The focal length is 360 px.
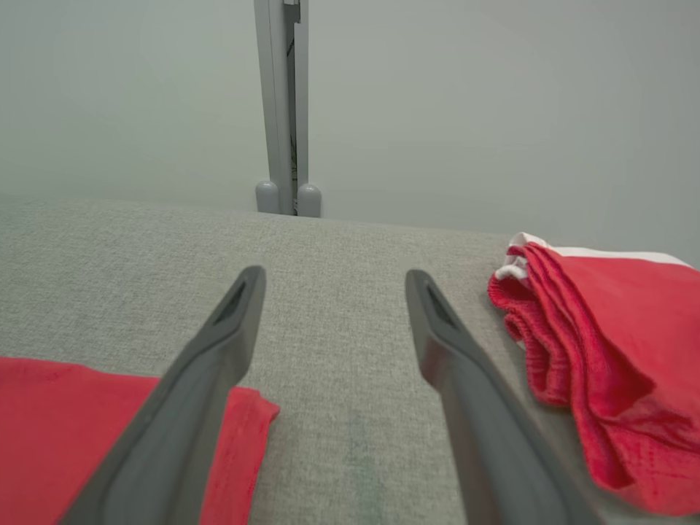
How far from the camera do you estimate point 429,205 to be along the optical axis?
597mm

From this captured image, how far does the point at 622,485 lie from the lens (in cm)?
13.0

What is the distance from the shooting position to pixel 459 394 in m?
0.072

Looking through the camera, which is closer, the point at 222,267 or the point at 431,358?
the point at 431,358

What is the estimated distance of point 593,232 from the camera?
599mm

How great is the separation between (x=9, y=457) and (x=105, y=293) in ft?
0.336

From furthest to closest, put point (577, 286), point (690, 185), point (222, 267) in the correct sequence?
point (690, 185), point (222, 267), point (577, 286)

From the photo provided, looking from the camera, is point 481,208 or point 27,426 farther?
point 481,208

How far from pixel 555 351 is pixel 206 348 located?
0.509 ft

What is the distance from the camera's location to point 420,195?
1.919ft

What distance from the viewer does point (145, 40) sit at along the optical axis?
0.463 m

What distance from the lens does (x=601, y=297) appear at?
174 millimetres

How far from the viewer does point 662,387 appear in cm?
12.8

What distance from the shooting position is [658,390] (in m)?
0.127

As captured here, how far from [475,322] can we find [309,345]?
3.97 inches

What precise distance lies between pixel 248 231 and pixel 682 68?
22.15 inches

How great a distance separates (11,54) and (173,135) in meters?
0.252

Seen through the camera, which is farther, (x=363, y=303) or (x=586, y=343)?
(x=363, y=303)

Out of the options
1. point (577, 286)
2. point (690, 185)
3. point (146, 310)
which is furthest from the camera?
point (690, 185)

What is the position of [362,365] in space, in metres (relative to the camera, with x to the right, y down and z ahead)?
(0.007, 0.054, 0.188)

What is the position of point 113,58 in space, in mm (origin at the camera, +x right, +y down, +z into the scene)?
(-332, -286, 481)

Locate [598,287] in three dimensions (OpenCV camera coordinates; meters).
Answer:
(0.125, 0.013, 0.182)

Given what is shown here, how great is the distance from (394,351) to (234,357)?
5.04 inches
